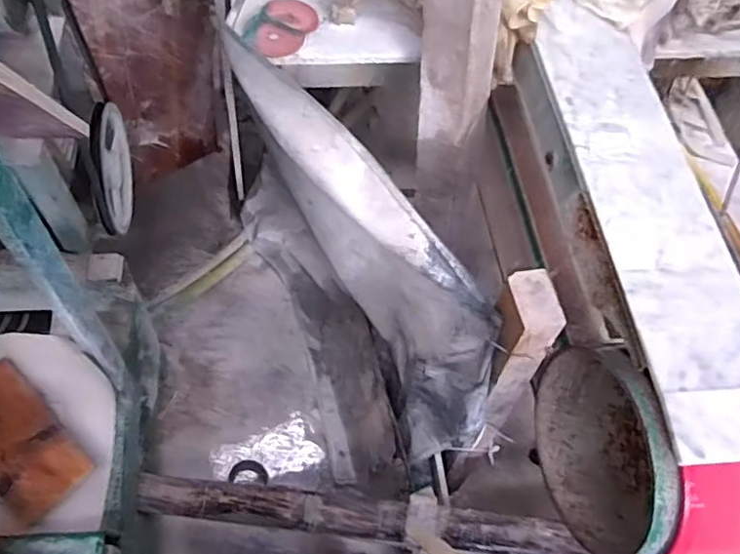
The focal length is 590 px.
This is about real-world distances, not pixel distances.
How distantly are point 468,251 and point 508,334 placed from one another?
732 mm

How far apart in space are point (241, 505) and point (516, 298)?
0.557 meters

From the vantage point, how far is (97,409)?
0.863 metres

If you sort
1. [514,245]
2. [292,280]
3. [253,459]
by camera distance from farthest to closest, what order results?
[292,280] > [253,459] > [514,245]

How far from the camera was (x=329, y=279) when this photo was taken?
1.392m

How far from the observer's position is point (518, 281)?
73.2cm

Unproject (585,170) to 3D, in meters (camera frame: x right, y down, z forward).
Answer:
(0.262, -0.131, 0.774)

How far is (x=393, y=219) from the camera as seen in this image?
0.842m

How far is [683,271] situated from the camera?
738 mm

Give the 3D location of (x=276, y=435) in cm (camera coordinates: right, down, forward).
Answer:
(-21.3, 35.7, 130.4)

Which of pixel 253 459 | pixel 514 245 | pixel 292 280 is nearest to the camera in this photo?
pixel 514 245

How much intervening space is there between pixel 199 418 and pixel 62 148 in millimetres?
685

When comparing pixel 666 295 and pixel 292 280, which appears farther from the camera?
pixel 292 280

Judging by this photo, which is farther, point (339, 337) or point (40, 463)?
point (339, 337)

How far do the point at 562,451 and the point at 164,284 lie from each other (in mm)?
936

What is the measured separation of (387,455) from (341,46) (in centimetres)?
73.4

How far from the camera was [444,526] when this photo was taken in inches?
36.28

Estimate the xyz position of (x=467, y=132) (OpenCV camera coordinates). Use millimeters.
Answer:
(144, -219, 935)

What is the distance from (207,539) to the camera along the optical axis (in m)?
1.154

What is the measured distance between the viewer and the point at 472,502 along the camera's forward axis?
1.381m

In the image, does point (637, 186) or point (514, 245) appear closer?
point (637, 186)

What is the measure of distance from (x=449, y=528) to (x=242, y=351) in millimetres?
644

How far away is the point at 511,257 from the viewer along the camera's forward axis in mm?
1072
